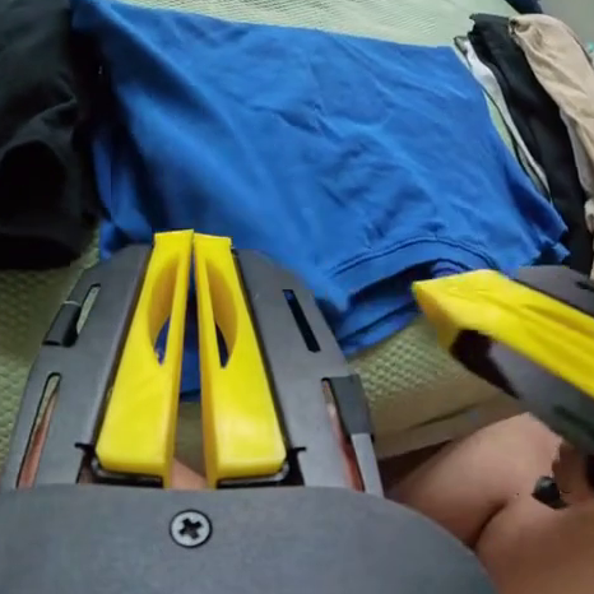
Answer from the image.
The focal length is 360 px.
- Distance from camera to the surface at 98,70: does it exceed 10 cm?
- yes
